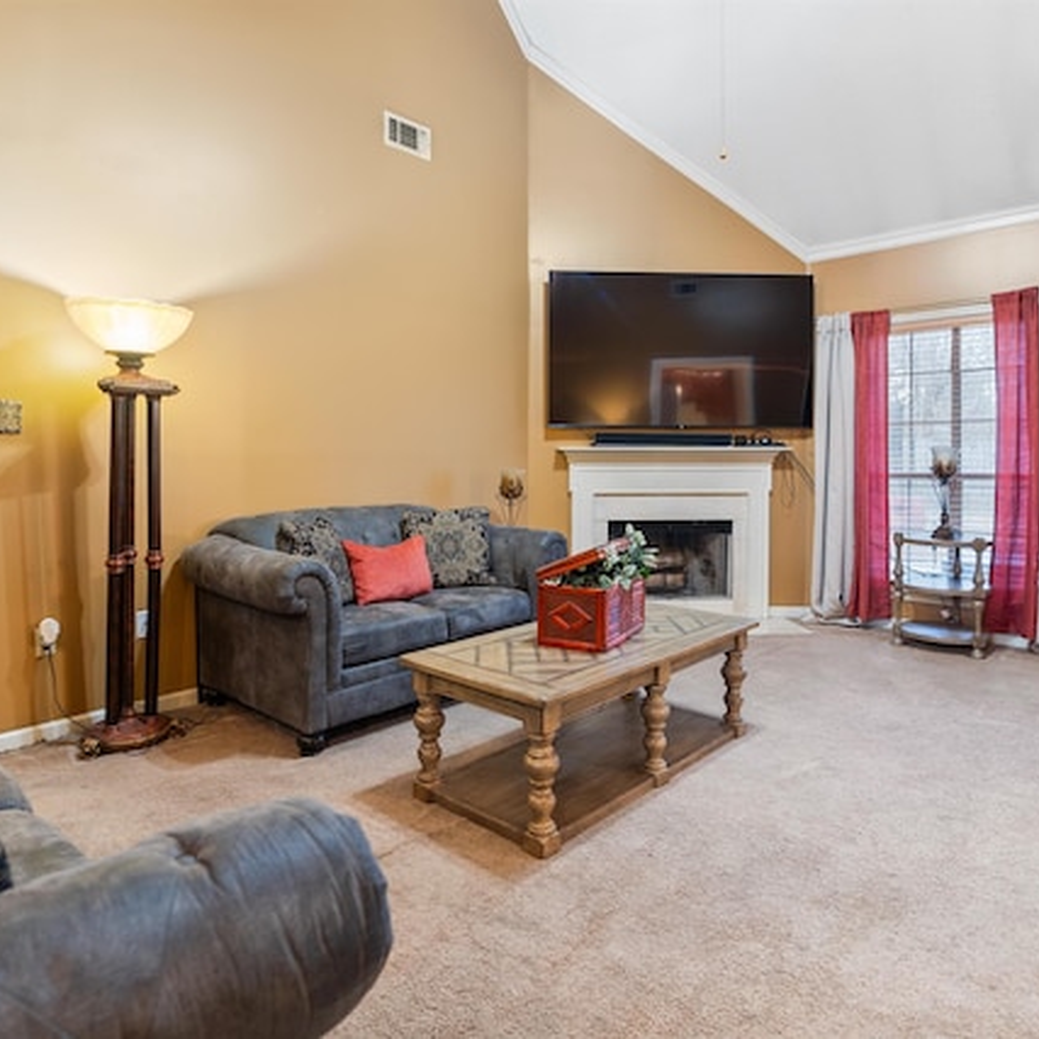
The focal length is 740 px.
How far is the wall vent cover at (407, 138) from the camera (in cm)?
417.8
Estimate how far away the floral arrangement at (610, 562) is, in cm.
266.4
